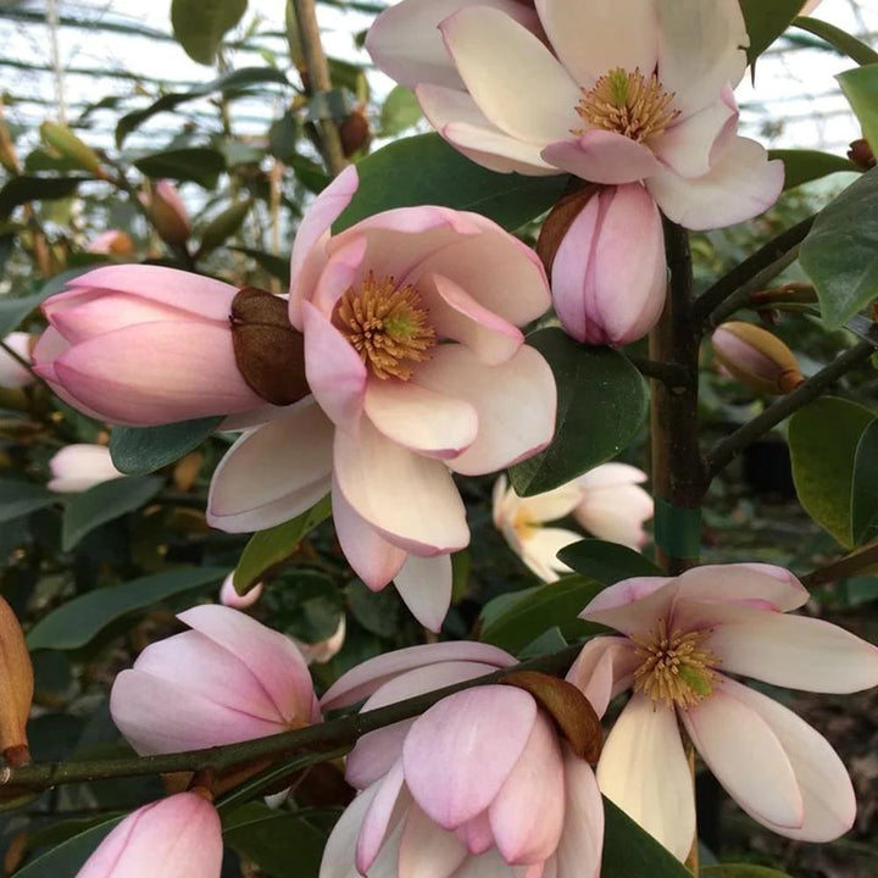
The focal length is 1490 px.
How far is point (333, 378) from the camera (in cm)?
26.2
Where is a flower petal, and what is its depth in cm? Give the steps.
Position in the image: (650, 773)
Edge pixels: (628, 703), (678, 859)
Size in the image = sqrt((678 - 628)^2 + (859 - 703)^2) = 164 px
Actual size ≈ 3.5 cm
Depth = focal length * actual size / size in the image = 1490 * 3.5 / 164 = 31.8 cm
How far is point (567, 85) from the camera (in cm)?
33.2
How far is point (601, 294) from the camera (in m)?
0.30
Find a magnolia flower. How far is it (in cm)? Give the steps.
Position in the image: (398, 390)
Edge pixels: (350, 562), (449, 211)
Size in the image = sqrt((449 - 350)^2 + (562 - 211)^2) = 365 px
Actual size ≈ 7.1 cm
Depth = focal length * actual size / size in the image = 1490 * 7.1 / 365 = 29.0 cm
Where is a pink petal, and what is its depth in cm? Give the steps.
Position in the image: (406, 662)
Edge pixels: (323, 696), (506, 653)
Size in the image = sqrt((506 - 323)^2 + (696 - 653)^2) = 188 px
Actual size ≈ 4.2 cm
Depth = focal length * actual size / size in the image = 1490 * 4.2 / 188 = 33.3 cm
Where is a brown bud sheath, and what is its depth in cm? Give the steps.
Position in the image: (268, 346)
Edge pixels: (246, 287), (289, 404)
Size in the image = sqrt((289 - 246)^2 + (404 - 287)^2) = 125 px
Actual size ≈ 2.3 cm
Depth = focal length * actual size / size in the image = 1490 * 2.3 / 125 = 27.4 cm
